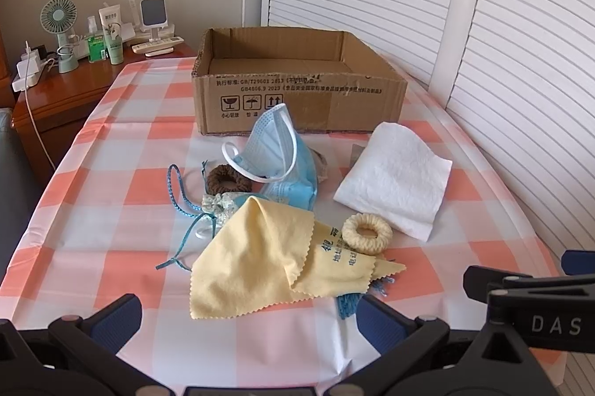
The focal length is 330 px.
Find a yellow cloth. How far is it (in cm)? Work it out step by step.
Position in the image: (271, 254)
Edge pixels: (281, 204), (299, 300)
Apparent size = sqrt((299 - 281)^2 + (300 - 204)^2) = 98 px
Real size: about 7.3 cm
Distance = focal length * real size / apparent size = 330 * 7.3 / 98 = 24.6 cm
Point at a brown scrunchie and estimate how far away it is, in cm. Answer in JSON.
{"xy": [222, 180], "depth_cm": 31.5}
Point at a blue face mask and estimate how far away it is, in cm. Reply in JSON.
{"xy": [274, 158], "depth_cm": 25.2}
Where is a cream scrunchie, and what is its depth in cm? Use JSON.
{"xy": [369, 246], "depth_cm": 25.2}
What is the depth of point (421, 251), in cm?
26.3
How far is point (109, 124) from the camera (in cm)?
39.7
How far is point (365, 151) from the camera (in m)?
0.31
